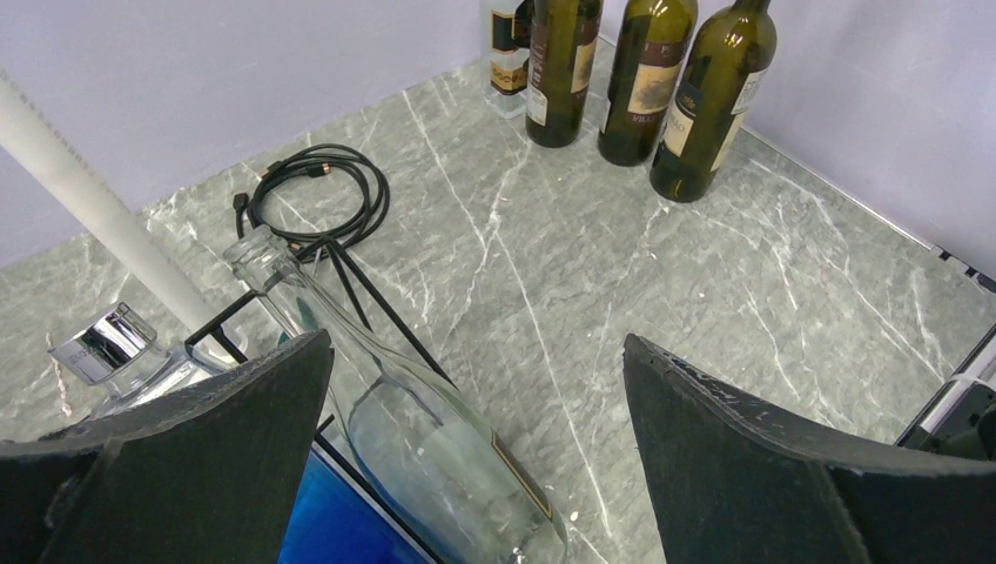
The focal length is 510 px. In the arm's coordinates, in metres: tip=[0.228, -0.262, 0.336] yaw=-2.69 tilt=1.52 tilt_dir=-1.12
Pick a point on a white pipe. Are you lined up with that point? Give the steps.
White pipe: at (32, 140)
Spot straight below the gripper: (476, 514)
Gap right in the image ≈ -0.229 m
Gap up in the image ≈ 0.131 m
Image right, in the arm's axes = (cos(yaw), sin(yaw)) = (cos(-2.69), sin(-2.69)) = (-0.900, -0.436)
Image up, in the arm's axes = (-sin(yaw), cos(yaw)) = (0.436, -0.900)
Move = gap right · image right + gap up · image up = -0.229 · (-0.900, -0.436) + 0.131 · (0.436, -0.900) = (0.263, -0.018) m
New position = tip + move = (0.228, -0.262) + (0.263, -0.018) = (0.491, -0.280) m
Distance to move = √(0.263² + (-0.018)²) = 0.264 m
Lined up (within 0.02 m)? 0.264 ≥ 0.02, so no
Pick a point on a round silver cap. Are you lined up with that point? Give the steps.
Round silver cap: at (115, 337)
Spot straight below the gripper: (476, 514)
Gap right in the image ≈ -0.158 m
Gap up in the image ≈ 0.034 m
Image right, in the arm's axes = (cos(yaw), sin(yaw)) = (cos(-2.69), sin(-2.69)) = (-0.900, -0.436)
Image up, in the arm's axes = (-sin(yaw), cos(yaw)) = (0.436, -0.900)
Move = gap right · image right + gap up · image up = -0.158 · (-0.900, -0.436) + 0.034 · (0.436, -0.900) = (0.157, 0.038) m
New position = tip + move = (0.228, -0.262) + (0.157, 0.038) = (0.385, -0.224) m
Distance to move = √(0.157² + 0.038²) = 0.162 m
Lined up (within 0.02 m)? 0.162 ≥ 0.02, so no
